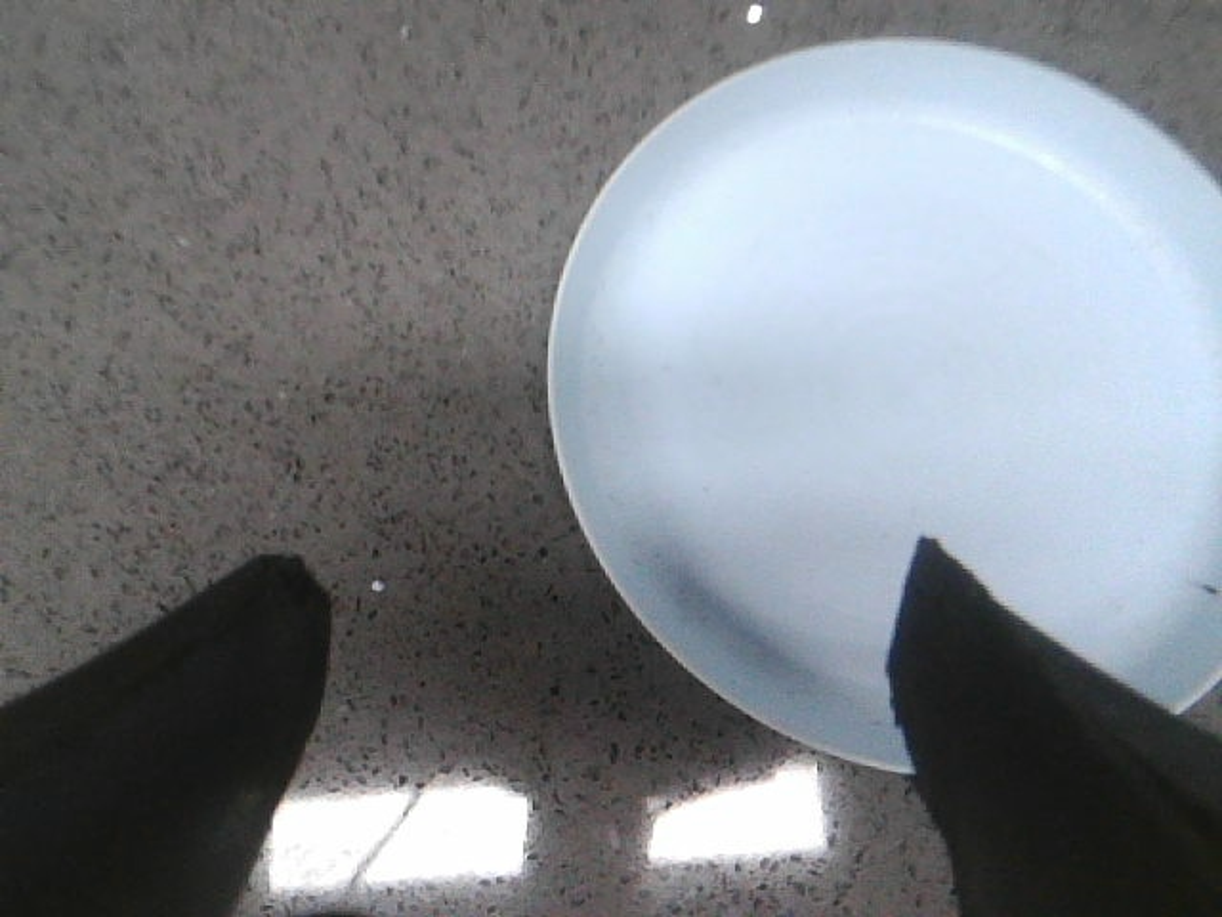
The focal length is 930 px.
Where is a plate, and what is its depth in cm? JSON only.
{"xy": [892, 295], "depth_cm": 24.9}
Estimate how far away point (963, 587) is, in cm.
9.8
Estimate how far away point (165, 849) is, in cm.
8.0
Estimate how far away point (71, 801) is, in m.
0.069
